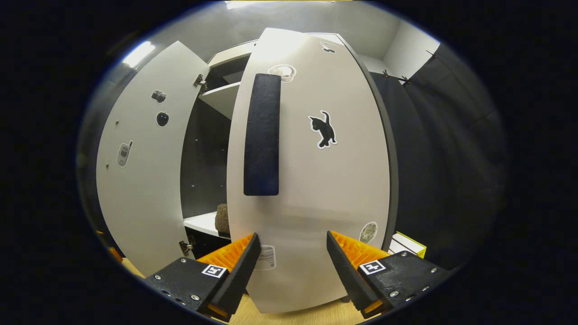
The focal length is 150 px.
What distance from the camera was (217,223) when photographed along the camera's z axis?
24.3 cm

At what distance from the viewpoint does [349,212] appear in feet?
0.541

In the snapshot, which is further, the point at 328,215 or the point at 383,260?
the point at 328,215

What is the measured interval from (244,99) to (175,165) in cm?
32.1

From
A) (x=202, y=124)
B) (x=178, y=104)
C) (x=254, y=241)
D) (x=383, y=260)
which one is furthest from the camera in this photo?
(x=202, y=124)

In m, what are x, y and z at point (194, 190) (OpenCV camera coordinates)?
(-0.315, 0.093, 0.399)

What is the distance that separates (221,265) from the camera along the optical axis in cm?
7.5

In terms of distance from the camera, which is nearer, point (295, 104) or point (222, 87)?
point (295, 104)

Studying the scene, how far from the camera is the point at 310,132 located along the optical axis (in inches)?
6.73

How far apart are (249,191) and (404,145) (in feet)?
2.759

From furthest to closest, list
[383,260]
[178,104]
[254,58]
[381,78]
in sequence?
1. [381,78]
2. [178,104]
3. [254,58]
4. [383,260]

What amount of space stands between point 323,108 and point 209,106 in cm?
48.5

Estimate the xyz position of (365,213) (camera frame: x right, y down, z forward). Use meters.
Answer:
(0.102, 0.073, 0.168)

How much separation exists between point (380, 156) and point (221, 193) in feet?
1.908

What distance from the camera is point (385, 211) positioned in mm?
172

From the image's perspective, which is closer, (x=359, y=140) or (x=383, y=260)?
(x=383, y=260)

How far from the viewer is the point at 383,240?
0.543 feet

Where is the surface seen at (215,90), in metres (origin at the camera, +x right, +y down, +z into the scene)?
(-0.246, -0.283, 0.373)

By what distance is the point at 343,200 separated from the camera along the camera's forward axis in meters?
0.166

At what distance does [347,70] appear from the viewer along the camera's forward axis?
0.650 ft

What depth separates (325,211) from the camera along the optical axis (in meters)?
0.161

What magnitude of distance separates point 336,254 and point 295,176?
4.13 inches

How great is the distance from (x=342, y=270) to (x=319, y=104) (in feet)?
0.696
